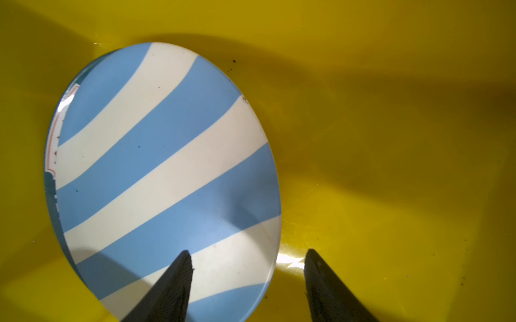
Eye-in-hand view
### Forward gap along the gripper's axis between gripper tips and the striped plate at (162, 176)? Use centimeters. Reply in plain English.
Measured along the approach axis, the fingertips are short of the striped plate at (162, 176) by 5.3 cm.

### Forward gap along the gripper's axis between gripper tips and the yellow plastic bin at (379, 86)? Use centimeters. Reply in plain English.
Measured along the approach axis, the fingertips are short of the yellow plastic bin at (379, 86) by 6.8 cm.

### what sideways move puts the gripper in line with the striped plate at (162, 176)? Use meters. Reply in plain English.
Lining my fingers up with the striped plate at (162, 176) takes a sideways move of 0.062 m to the left.

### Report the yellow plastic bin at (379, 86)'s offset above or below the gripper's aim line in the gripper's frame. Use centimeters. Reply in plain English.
In the gripper's frame, the vertical correction needed to align with the yellow plastic bin at (379, 86) is 7.2 cm up.

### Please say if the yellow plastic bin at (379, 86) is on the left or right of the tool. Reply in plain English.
To reach the yellow plastic bin at (379, 86), the hand has to go right.

